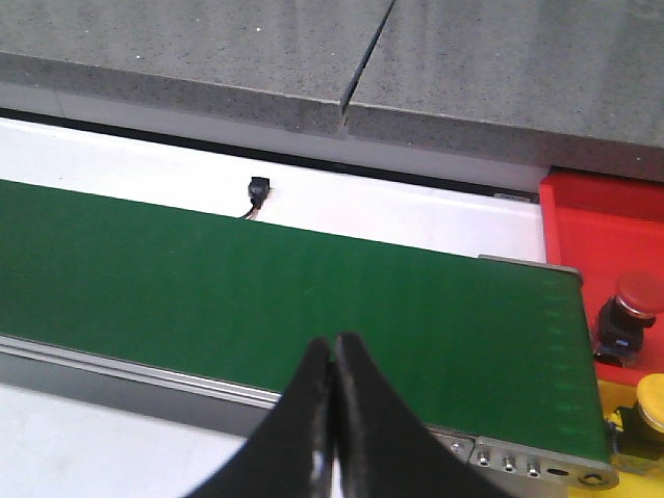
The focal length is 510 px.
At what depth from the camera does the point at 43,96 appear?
0.63m

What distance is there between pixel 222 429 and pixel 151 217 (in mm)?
181

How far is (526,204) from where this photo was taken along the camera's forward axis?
0.56 metres

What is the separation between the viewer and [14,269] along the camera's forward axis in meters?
0.39

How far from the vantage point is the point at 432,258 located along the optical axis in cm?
40.3

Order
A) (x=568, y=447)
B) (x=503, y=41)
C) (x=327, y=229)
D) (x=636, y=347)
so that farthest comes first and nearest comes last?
(x=503, y=41) → (x=327, y=229) → (x=636, y=347) → (x=568, y=447)

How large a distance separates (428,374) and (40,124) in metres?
0.59

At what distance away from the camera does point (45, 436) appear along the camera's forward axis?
1.215 ft

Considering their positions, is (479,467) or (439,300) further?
(439,300)

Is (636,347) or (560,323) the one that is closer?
(560,323)

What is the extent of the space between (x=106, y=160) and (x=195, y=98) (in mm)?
136

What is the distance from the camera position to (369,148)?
569 mm

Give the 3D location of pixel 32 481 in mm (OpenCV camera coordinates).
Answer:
(-200, 156, 348)

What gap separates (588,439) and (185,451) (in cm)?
26.1

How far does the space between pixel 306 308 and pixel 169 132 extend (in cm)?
36.6

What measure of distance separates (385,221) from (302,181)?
11.3 cm

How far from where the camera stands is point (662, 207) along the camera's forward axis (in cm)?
53.2

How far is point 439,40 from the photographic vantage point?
25.24 inches

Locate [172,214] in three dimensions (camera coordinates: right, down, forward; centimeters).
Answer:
(-13.5, -2.9, 43.1)

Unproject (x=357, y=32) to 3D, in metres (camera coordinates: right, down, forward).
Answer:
(0.032, -0.276, 0.650)

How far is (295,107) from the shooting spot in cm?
54.1

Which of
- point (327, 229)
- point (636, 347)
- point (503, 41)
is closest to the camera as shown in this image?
point (636, 347)

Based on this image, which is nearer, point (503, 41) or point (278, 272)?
point (278, 272)
